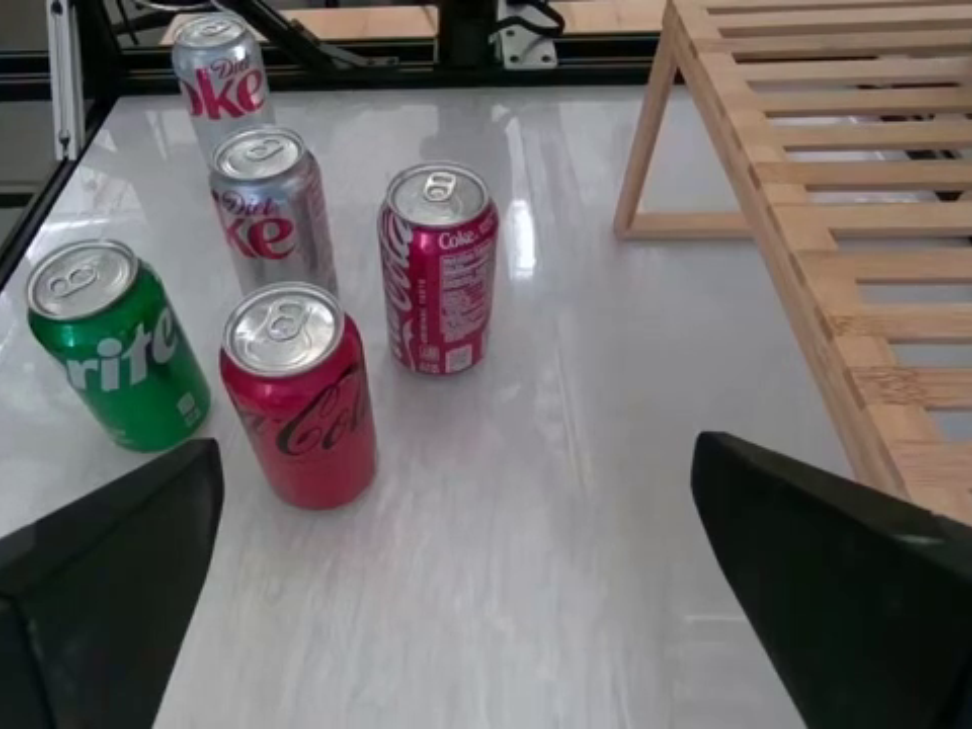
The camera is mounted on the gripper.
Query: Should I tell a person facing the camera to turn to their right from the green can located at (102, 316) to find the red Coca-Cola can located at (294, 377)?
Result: no
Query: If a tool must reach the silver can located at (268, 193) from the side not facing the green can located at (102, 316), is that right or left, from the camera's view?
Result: right
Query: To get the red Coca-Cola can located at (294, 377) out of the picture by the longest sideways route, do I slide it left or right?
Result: right
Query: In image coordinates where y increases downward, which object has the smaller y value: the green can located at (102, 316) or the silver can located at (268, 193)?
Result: the silver can
